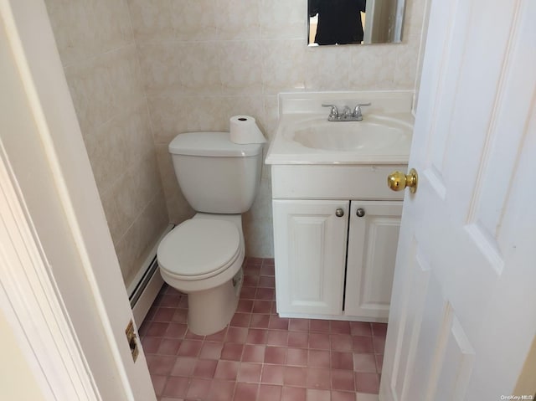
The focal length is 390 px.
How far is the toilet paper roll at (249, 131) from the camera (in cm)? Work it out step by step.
Edge pixels: (229, 137), (265, 137)
Actual size ~ 15.6 cm
Size in pixels = 265 - 229 = 36 px
Depth = focal length * actual size / size in pixels = 390 * 15.6 / 36 = 169.0 cm
